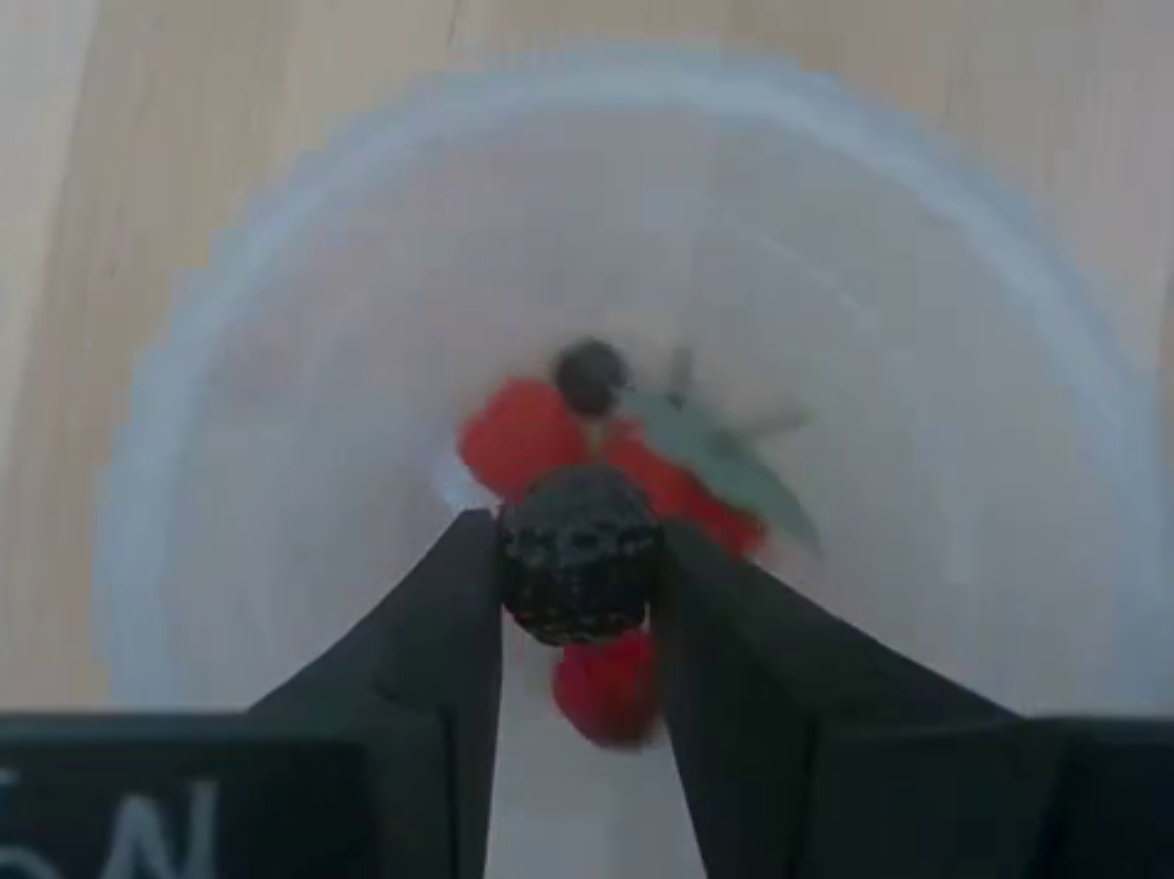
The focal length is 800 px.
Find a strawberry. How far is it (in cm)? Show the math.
Pixel: (520, 439)
Edge pixels: (472, 474), (565, 408)
Span in pixels = sqrt((565 - 472)^2 + (474 - 408)^2) = 114 px
Physical span: about 2.2 cm
Depth = focal length * physical span / span in pixels = 800 * 2.2 / 114 = 15.4 cm
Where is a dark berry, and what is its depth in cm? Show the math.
Pixel: (591, 373)
Edge pixels: (564, 350), (617, 403)
Span in pixels = sqrt((617 - 564)^2 + (403 - 350)^2) = 75 px
Physical span: about 1.5 cm
Depth = focal length * physical span / span in pixels = 800 * 1.5 / 75 = 16.0 cm
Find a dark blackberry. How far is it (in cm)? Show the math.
Pixel: (579, 535)
Edge pixels: (579, 466), (579, 641)
Span in pixels = 641 - 466 = 175 px
Physical span: about 2.2 cm
Depth = focal length * physical span / span in pixels = 800 * 2.2 / 175 = 10.1 cm
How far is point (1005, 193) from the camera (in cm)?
16.1
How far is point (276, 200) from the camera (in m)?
0.172
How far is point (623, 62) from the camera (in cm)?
16.9
